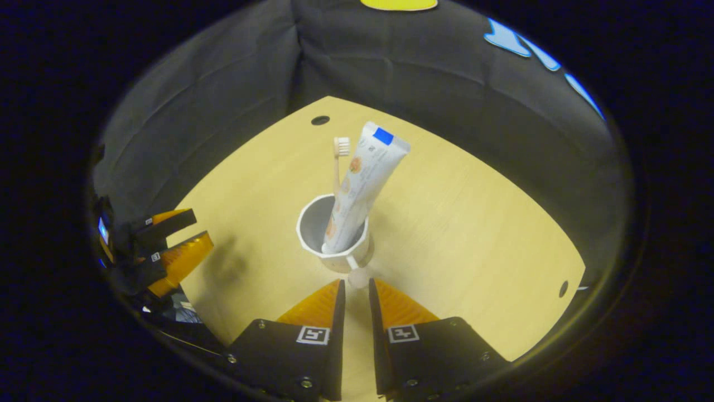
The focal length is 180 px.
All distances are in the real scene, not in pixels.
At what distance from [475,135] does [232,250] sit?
663 millimetres

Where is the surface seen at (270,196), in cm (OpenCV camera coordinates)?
(-16.9, -5.2, 35.5)

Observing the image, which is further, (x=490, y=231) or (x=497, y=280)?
(x=490, y=231)

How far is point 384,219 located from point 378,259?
0.08 metres

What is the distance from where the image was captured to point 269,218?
0.33 metres

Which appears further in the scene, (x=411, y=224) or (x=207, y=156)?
(x=207, y=156)

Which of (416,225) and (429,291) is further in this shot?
(416,225)

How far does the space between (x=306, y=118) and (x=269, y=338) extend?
2.054 feet

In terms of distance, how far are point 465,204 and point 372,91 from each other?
571 mm

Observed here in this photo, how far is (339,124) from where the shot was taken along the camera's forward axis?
18.08 inches

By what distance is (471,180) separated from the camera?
1.053 ft

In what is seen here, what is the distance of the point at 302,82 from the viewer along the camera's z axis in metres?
0.69

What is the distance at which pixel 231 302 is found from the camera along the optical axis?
0.825 feet

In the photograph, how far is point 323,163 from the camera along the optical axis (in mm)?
385

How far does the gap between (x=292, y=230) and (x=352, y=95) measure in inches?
27.56

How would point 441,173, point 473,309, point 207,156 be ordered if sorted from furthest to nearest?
point 207,156
point 441,173
point 473,309

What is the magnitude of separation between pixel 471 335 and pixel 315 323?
0.274ft

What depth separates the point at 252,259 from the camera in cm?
28.8

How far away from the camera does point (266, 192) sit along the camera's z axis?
0.36 m

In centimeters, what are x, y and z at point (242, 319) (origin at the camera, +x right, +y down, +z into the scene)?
(-19.4, 20.3, 23.4)

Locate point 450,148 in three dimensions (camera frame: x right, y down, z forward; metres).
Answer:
(0.241, -0.192, 0.372)

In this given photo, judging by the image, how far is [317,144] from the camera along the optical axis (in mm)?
422

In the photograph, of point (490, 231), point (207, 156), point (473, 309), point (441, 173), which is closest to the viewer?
point (473, 309)
